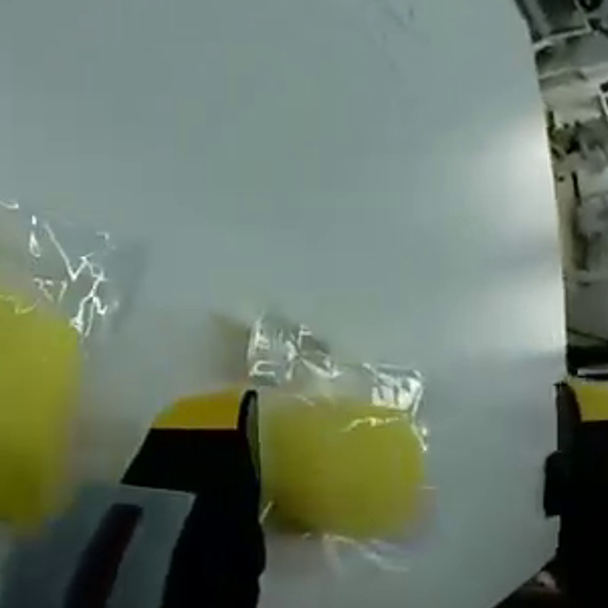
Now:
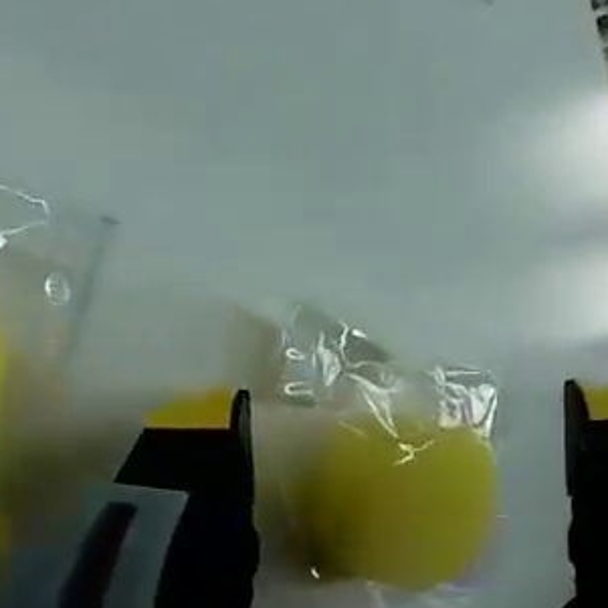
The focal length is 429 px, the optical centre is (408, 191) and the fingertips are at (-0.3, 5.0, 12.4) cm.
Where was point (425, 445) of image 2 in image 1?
[362, 419]
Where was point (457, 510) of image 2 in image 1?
[389, 475]
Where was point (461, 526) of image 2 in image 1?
[393, 491]
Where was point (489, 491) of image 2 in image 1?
[415, 463]
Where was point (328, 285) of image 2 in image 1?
[287, 293]
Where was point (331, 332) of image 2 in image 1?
[290, 329]
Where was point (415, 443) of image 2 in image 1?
[353, 417]
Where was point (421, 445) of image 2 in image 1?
[358, 419]
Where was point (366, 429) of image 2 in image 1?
[315, 402]
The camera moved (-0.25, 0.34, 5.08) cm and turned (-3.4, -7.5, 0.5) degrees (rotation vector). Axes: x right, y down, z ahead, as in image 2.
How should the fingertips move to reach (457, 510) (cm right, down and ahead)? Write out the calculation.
In image 1: (389, 475)
Lens distortion: too large to triangulate
Depth ≈ 13.3 cm
Right of the camera ≈ 1.9 cm
Down from the camera ≈ 12.5 cm
Offset = (right, down, depth) - fingertips = (1.9, 12.5, 13.3) - (-0.3, 5.0, 12.4) = (2.2, 7.5, 0.9) cm
If I closed now, would that point be between the fingertips? no
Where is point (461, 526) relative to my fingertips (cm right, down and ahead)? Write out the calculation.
In image 1: (393, 491)
Lens distortion: too large to triangulate
Depth ≈ 13.2 cm
Right of the camera ≈ 2.1 cm
Down from the camera ≈ 13.4 cm
Offset = (right, down, depth) - fingertips = (2.1, 13.4, 13.2) - (-0.3, 5.0, 12.4) = (2.4, 8.4, 0.8) cm
If I closed now, would that point be between the fingertips? no
